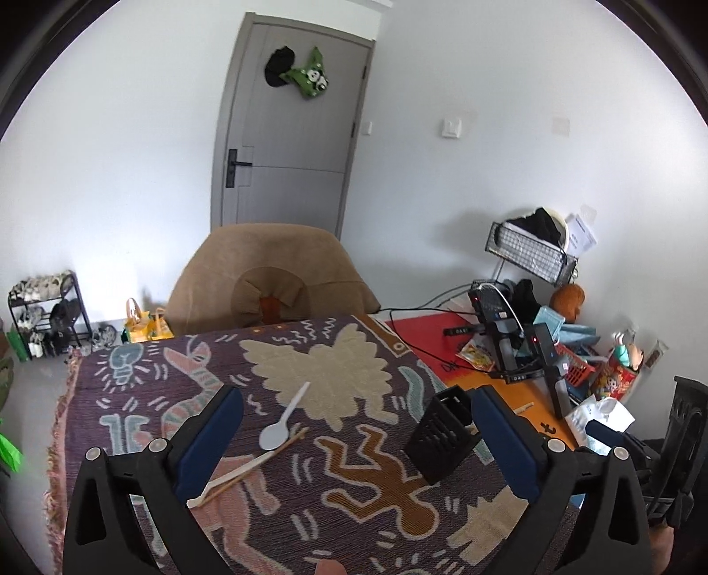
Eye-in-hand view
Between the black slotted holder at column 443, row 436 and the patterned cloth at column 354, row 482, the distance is thirteen centimetres.
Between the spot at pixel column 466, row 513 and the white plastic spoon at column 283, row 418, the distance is twenty-nine centimetres.
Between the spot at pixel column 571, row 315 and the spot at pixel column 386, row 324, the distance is fifty-two centimetres.
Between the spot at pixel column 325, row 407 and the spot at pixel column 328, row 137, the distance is one hundred sixty-three centimetres.
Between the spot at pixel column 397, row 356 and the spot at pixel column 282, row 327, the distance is twenty-five centimetres.
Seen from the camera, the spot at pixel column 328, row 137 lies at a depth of one hundred forty-seven centimetres.
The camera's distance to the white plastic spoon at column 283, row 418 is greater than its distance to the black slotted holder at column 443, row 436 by seven centimetres.
